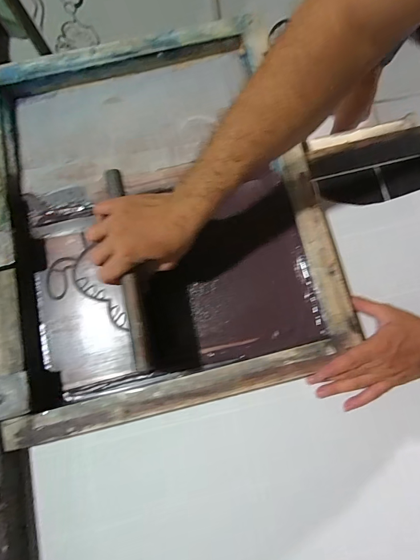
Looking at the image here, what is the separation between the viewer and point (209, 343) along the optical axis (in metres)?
0.49

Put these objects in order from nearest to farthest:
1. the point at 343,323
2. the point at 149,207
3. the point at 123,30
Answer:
the point at 149,207
the point at 343,323
the point at 123,30

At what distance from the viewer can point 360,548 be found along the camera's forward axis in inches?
17.13

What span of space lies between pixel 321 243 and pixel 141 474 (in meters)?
0.40

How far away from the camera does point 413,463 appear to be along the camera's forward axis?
0.45 m

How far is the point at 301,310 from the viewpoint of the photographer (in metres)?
0.49

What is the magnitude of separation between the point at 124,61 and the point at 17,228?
31.3 centimetres

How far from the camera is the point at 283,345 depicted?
1.568ft

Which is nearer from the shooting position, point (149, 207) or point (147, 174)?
point (149, 207)

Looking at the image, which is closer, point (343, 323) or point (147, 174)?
point (343, 323)

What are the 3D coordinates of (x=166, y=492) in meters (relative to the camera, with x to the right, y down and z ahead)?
(-0.056, 0.286, 0.480)

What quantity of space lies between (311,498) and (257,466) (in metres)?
0.08

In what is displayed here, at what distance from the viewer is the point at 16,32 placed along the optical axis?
148.4cm

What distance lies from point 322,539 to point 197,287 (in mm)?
366

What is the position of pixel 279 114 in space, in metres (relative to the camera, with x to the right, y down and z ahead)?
(0.065, -0.153, 0.306)

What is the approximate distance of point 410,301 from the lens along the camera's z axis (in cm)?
47.6

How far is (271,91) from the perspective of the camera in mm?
297

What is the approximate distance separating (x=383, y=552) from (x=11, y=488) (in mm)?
486

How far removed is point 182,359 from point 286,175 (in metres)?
0.30

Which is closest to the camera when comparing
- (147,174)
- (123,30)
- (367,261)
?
(367,261)

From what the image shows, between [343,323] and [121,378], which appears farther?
[121,378]

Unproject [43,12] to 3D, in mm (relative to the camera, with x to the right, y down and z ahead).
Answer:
(-487, -794, 1035)

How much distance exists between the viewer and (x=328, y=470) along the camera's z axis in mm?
462
